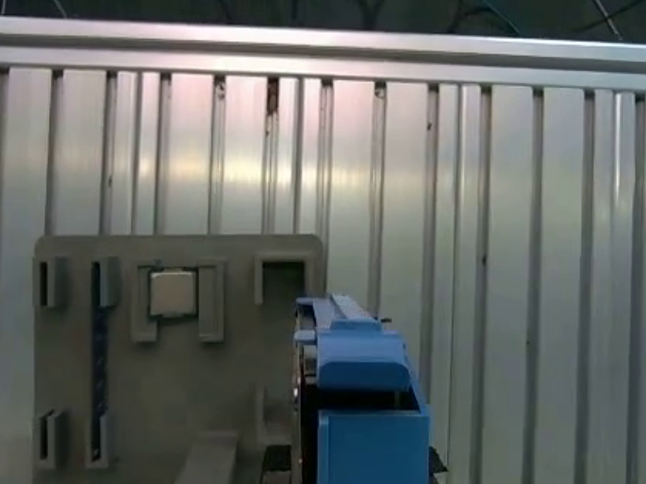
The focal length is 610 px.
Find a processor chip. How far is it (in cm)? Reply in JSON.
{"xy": [171, 295], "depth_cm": 43.2}
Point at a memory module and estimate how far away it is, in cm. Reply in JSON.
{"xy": [100, 356], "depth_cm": 43.0}
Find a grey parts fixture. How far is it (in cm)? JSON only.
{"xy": [201, 384], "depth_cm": 44.0}
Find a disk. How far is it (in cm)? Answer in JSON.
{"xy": [363, 457], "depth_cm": 11.2}
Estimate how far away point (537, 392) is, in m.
0.455
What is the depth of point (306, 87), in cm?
45.6
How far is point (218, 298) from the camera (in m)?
0.434
